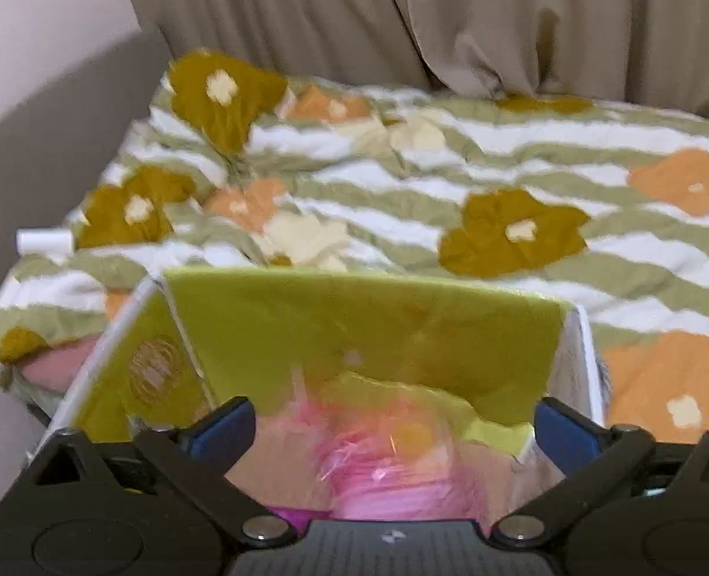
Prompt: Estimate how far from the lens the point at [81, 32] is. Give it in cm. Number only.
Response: 97

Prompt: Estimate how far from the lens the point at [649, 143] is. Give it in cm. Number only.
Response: 71

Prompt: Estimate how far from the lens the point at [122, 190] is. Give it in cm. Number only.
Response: 87

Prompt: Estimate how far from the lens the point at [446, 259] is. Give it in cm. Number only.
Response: 66

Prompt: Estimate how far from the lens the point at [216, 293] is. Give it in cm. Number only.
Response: 25

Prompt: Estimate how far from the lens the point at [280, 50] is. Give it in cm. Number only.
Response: 120

